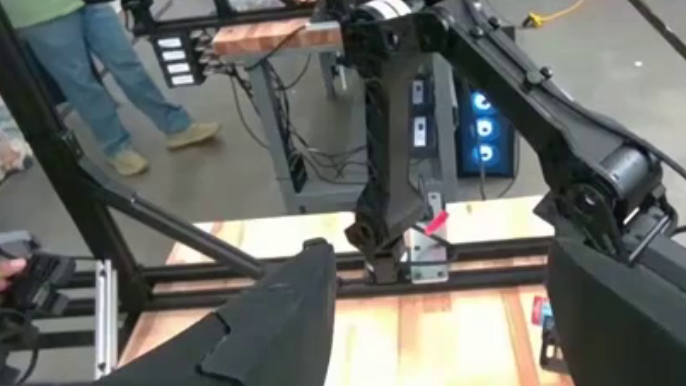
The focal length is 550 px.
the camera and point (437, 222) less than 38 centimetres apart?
nope
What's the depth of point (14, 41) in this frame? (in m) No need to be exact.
about 0.61 metres
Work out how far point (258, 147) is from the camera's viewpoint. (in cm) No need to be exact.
about 281 centimetres
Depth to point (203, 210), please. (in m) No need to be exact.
about 2.47 metres
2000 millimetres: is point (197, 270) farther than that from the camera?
nope
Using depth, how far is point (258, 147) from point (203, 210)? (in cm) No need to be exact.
about 48 centimetres
